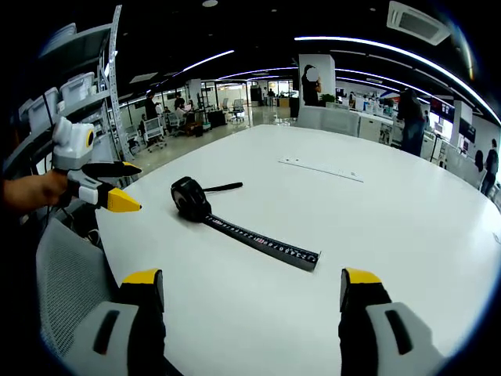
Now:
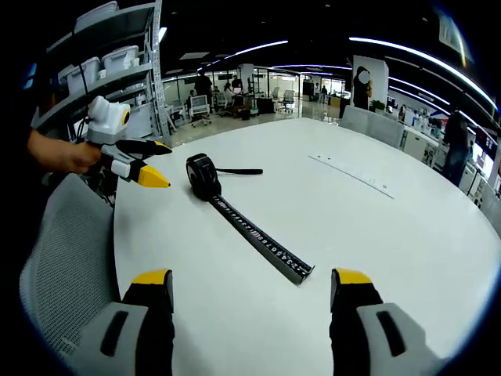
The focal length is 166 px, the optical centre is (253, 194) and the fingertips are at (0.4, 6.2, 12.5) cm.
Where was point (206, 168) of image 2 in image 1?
[195, 190]
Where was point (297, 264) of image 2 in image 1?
[305, 255]
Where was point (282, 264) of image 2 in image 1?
[293, 258]
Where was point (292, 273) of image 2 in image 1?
[303, 263]
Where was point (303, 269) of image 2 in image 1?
[312, 256]
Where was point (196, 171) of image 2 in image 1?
[186, 195]
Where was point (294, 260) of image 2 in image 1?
[302, 252]
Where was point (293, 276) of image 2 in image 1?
[305, 265]
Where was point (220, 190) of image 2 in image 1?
[210, 209]
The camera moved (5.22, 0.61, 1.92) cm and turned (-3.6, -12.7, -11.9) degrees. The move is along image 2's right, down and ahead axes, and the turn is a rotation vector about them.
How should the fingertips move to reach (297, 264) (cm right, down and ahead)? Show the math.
Same point in image 1: (305, 255)
Lens distortion: small
Without the rotation = (305, 255) rotated by (3.6, 12.7, 11.9) degrees = (333, 262)
Parallax in x = 333 - 297 = 36 px
Pixels from centre = 333 - 253 = 80 px
Depth = (focal length * move right - pixels from centre * move ahead) / parallax = (166 * 5.22 - 80 * 1.92) / 36 = (866.52 - 153.6) / 36 = 712.92 / 36 = 19.8 cm
Right of the camera ≈ 5.7 cm
Down from the camera ≈ 9.2 cm
Offset = (right, down, depth) - fingertips = (5.7, 9.2, 19.8) - (0.4, 6.2, 12.5) = (5.3, 3.0, 7.3) cm
Between the fingers? no
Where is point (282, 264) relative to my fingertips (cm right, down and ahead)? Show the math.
Same point in image 1: (293, 258)
Lens distortion: small
Without the rotation = (293, 258) rotated by (3.6, 12.7, 11.9) degrees = (319, 261)
Parallax in x = 319 - 282 = 37 px
Pixels from centre = 319 - 253 = 66 px
Depth = (focal length * move right - pixels from centre * move ahead) / parallax = (166 * 5.22 - 66 * 1.92) / 37 = (866.52 - 126.72) / 37 = 739.8 / 37 = 20.0 cm
Right of the camera ≈ 3.9 cm
Down from the camera ≈ 9.1 cm
Offset = (right, down, depth) - fingertips = (3.9, 9.1, 20.0) - (0.4, 6.2, 12.5) = (3.5, 2.9, 7.5) cm
Between the fingers? no
